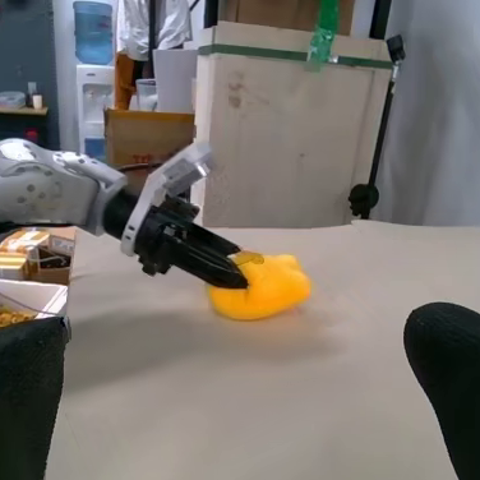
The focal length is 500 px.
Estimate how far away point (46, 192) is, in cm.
39.5
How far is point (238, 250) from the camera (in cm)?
43.7
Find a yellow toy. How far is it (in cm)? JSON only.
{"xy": [278, 284], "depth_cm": 42.1}
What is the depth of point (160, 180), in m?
0.403
